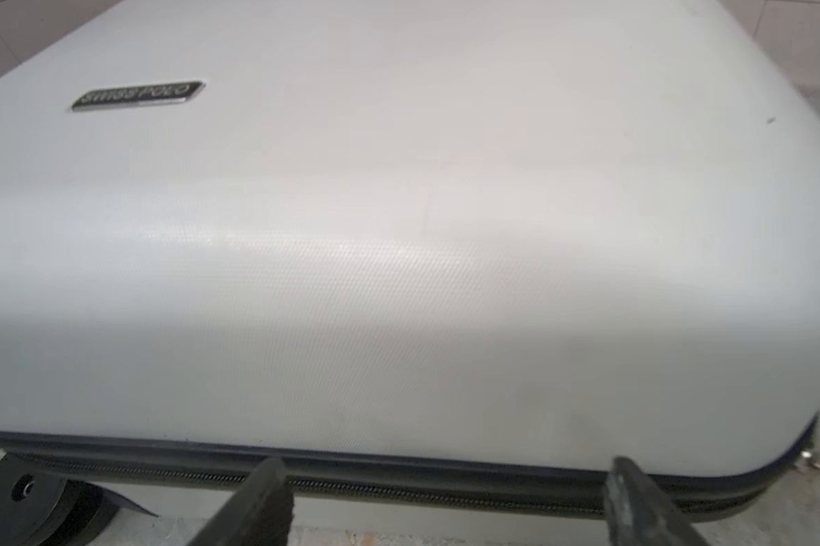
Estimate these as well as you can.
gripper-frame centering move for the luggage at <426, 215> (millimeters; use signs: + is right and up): (-1, 35)
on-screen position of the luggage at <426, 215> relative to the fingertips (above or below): above
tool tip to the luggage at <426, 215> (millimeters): 57
